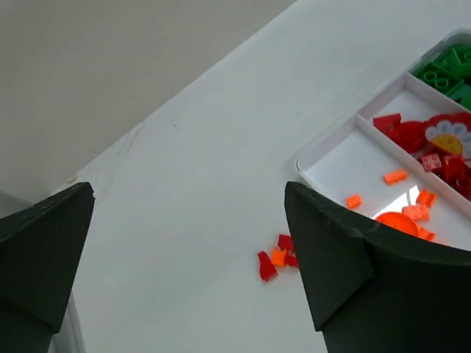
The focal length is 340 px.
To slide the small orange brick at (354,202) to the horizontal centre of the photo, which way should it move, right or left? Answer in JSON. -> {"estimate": "left"}
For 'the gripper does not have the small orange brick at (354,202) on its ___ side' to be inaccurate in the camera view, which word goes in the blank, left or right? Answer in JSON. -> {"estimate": "right"}
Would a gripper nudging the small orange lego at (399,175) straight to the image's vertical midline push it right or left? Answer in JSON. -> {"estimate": "left"}
